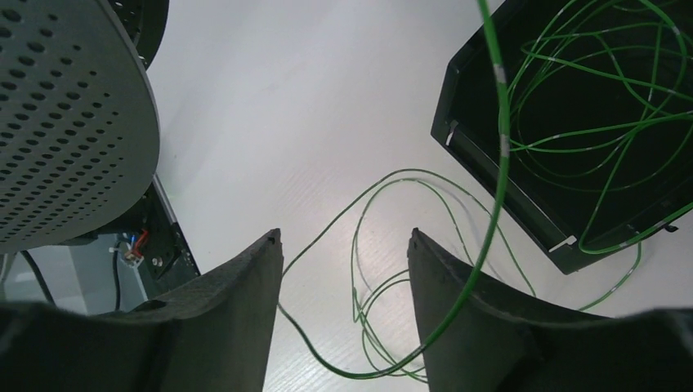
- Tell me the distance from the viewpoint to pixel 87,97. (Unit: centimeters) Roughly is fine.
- Maybe 8 centimeters.
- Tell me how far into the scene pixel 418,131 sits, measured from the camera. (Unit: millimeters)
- 280 millimeters, roughly.
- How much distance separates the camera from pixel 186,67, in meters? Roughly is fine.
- 0.46 meters.
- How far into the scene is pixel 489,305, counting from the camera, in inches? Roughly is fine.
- Its depth is about 3 inches.
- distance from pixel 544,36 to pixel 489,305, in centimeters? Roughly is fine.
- I'd say 19 centimeters.
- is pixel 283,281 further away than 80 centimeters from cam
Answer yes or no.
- No.
